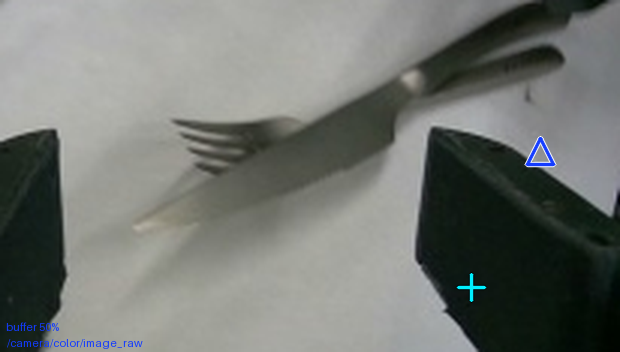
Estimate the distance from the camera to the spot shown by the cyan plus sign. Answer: 9.4 cm
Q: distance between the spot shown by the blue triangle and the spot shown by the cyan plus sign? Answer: 19.2 cm
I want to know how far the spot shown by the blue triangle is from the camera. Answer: 27.3 cm
